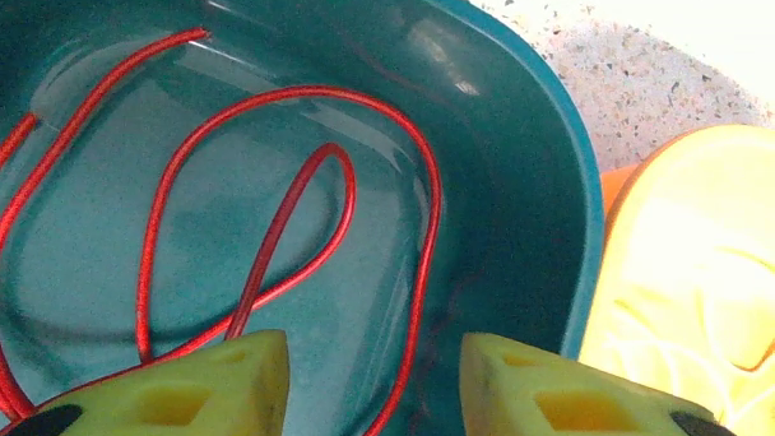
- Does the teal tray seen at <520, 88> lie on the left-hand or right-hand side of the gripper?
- Right, as far as I can tell.
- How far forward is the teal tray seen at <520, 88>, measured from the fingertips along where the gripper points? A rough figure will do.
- Roughly 5 cm.
